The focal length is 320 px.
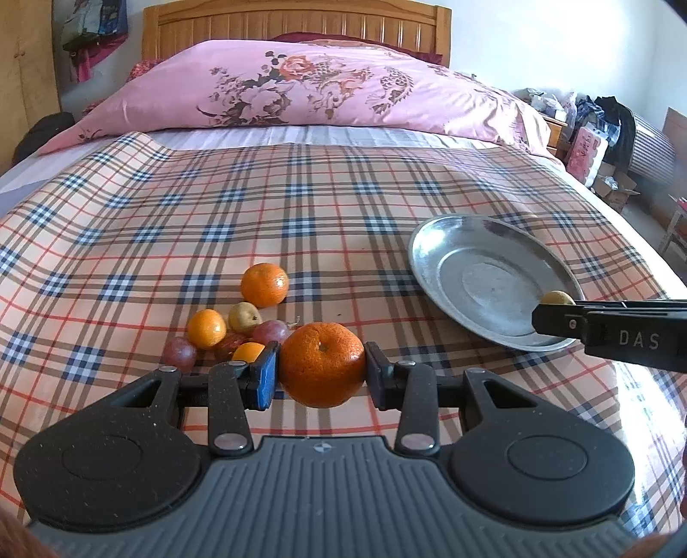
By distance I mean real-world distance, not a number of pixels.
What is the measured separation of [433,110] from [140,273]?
0.845 meters

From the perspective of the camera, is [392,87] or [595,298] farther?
[392,87]

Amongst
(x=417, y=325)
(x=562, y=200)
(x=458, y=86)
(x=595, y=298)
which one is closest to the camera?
(x=417, y=325)

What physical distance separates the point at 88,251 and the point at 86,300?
0.336 feet

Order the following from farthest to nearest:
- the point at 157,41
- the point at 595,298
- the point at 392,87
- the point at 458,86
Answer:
1. the point at 157,41
2. the point at 458,86
3. the point at 392,87
4. the point at 595,298

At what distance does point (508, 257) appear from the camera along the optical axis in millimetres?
353

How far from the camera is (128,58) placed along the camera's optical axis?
146.4 centimetres

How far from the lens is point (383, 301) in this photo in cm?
29.1

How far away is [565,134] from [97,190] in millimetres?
2736

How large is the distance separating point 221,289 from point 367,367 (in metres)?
0.210

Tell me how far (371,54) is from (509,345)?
110.2 centimetres

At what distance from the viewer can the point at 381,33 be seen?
5.027 feet

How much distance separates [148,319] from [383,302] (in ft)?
0.725

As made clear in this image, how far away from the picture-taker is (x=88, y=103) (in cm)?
155.6

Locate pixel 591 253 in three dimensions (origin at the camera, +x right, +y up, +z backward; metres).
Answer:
(0.380, 0.025, -0.344)

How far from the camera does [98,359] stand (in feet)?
0.727

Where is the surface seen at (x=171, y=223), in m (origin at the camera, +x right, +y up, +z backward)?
(-0.208, 0.063, -0.387)

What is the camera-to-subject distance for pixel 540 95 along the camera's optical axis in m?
1.713

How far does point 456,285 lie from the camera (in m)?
0.312

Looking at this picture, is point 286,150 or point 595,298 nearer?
point 595,298

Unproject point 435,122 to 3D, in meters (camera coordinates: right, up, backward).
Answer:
(0.306, 0.422, -0.801)

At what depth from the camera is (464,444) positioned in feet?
0.182

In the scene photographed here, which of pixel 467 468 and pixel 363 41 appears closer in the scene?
pixel 467 468
